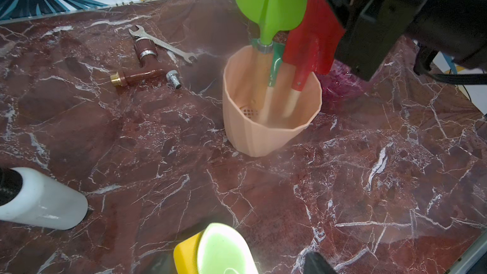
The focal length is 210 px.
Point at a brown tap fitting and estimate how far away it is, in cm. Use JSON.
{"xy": [154, 68], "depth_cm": 38.7}
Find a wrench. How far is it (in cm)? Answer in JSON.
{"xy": [171, 47], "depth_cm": 43.4}
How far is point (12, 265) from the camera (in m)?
0.26
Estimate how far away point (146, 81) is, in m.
0.40
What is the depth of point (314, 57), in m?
0.29
